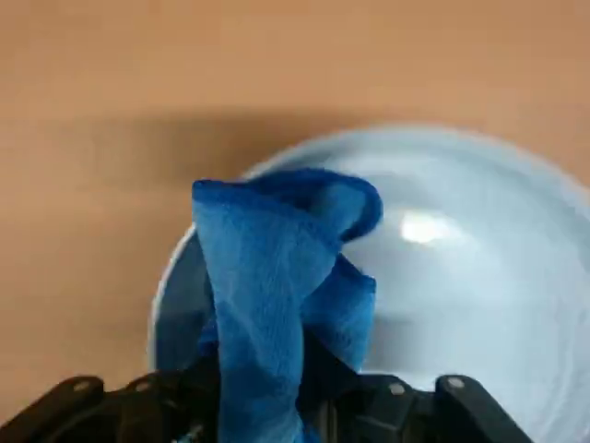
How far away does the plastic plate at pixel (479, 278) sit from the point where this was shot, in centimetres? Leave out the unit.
15.0
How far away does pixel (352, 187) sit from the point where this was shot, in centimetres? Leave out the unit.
13.8
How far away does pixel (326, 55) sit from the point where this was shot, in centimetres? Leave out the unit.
14.4
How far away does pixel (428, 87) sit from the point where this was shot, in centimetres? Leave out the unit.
14.2
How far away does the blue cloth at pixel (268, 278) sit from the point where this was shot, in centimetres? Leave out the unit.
10.7
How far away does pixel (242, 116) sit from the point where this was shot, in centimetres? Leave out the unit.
15.2
